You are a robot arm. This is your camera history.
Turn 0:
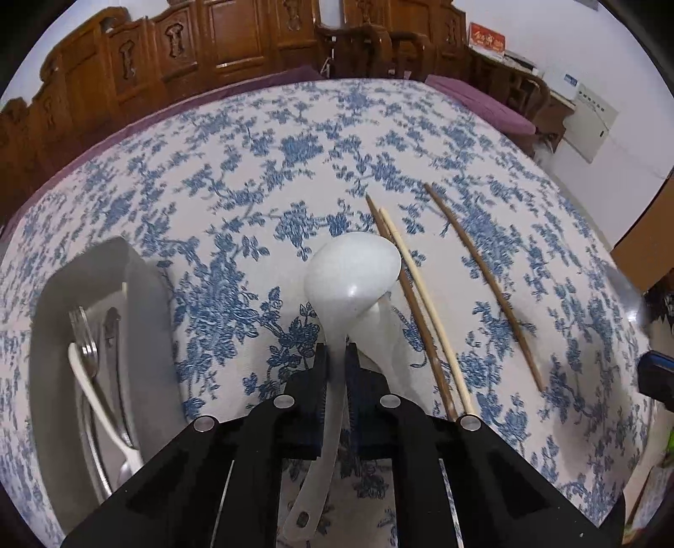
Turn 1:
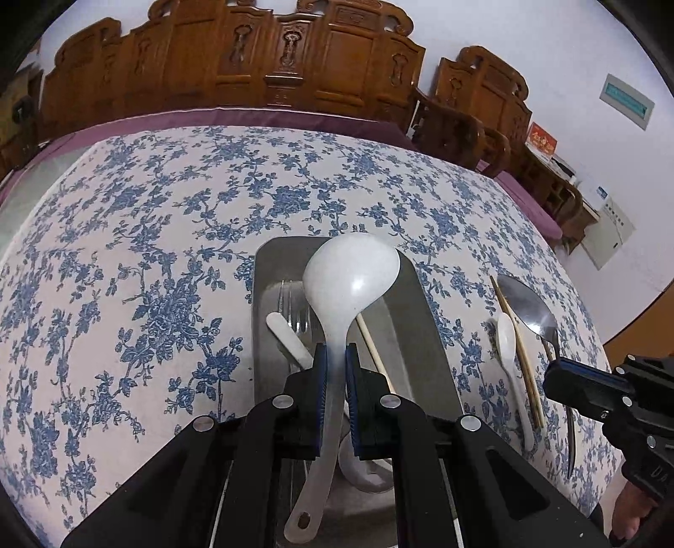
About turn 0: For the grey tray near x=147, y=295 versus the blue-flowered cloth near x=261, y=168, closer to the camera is the grey tray.
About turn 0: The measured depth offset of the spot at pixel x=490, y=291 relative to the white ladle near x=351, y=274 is 4.5 cm.
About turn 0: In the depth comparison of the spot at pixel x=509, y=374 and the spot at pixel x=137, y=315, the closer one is the spot at pixel x=137, y=315.
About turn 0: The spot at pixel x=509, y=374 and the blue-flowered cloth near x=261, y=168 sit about 28.0 cm from each other.
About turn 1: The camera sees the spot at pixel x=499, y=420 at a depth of 18.7 cm.
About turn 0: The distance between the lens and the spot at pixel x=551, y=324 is 16.0 cm.
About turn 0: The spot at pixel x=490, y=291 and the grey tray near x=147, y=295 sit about 23.8 cm from each other.
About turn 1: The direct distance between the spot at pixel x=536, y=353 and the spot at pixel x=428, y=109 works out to 97.9 cm.
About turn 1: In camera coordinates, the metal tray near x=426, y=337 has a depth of 17.9 cm.
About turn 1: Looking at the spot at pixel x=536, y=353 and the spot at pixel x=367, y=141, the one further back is the spot at pixel x=367, y=141.
